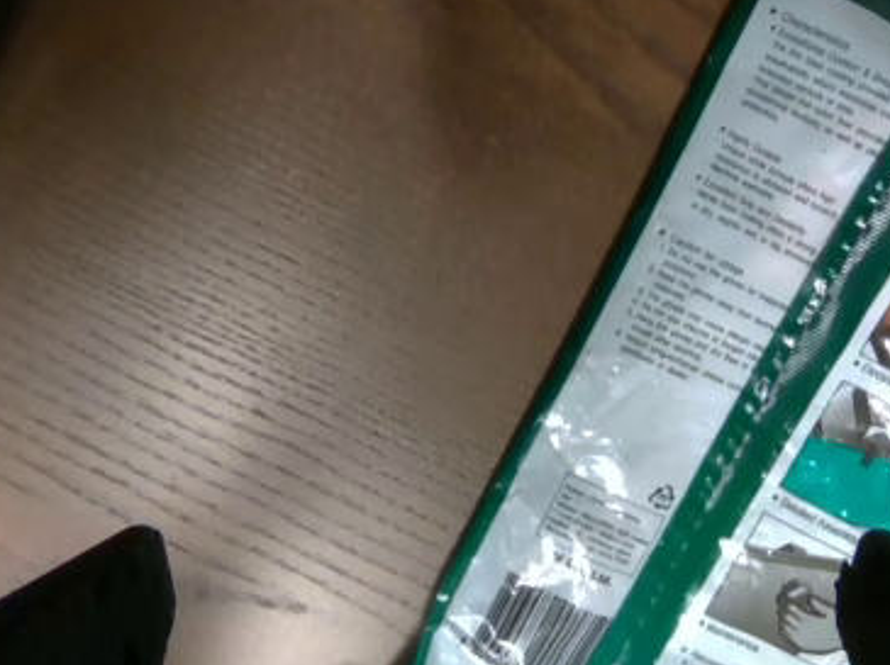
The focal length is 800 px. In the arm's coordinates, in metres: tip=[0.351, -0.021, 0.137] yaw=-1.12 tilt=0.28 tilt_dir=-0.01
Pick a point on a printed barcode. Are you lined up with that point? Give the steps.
Printed barcode: at (540, 634)
Going straight down, the gripper lands at: (436, 308)
Gap right in the picture ≈ 0.032 m
Gap up in the picture ≈ -0.104 m
Picture right, in the arm's axes = (cos(yaw), sin(yaw)) = (cos(-1.12), sin(-1.12)) = (0.436, -0.900)
Picture up, in the arm's axes = (-sin(yaw), cos(yaw)) = (0.900, 0.436)
Move = gap right × picture right + gap up × picture up = 0.032 × (0.436, -0.900) + (-0.104) × (0.900, 0.436) = (-0.080, -0.074) m
New position = tip + move = (0.351, -0.021) + (-0.080, -0.074) = (0.271, -0.095) m
Length of the move = √((-0.080)² + (-0.074)²) = 0.109 m
Lined up (within 0.02 m)? 0.109 ≥ 0.02, so no
